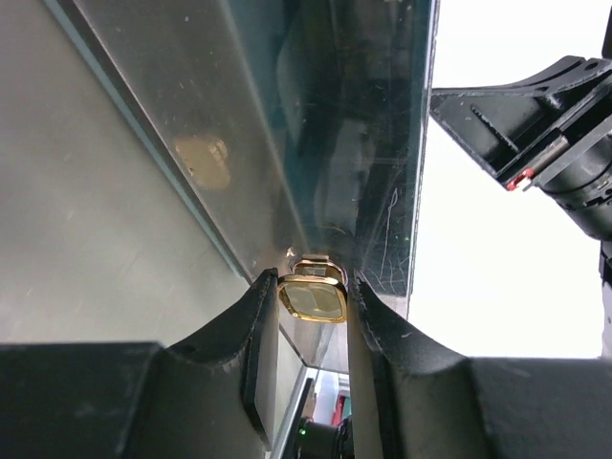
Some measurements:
Query: I need to know: is the gold case at (313, 301) over 6.4 cm from the camera?
Result: yes
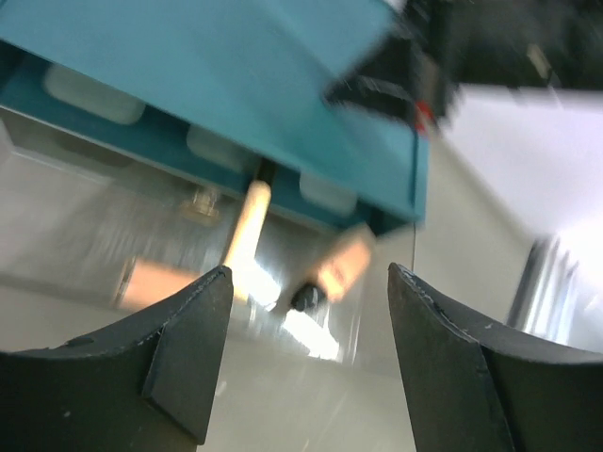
Query: I need to know: is the blurred bottle at (344, 265) over 10 cm from the camera?
Result: yes
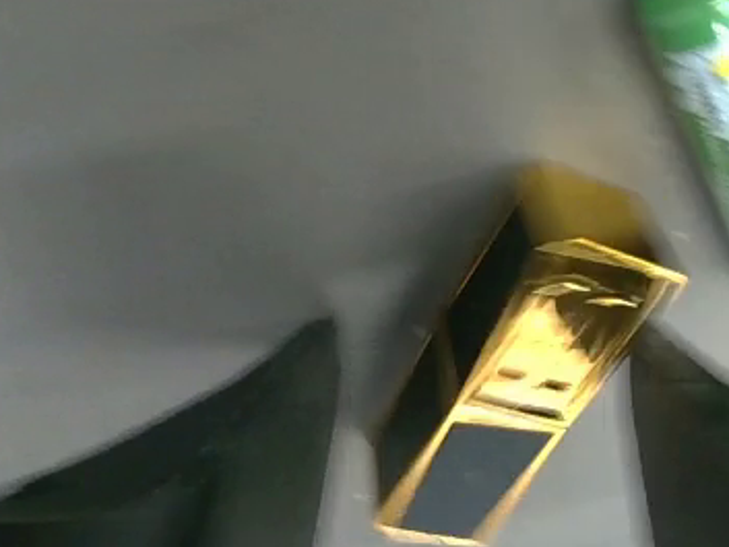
Query: I need to know: is the spot at (81, 106) over 8.2 cm from the camera?
Result: yes
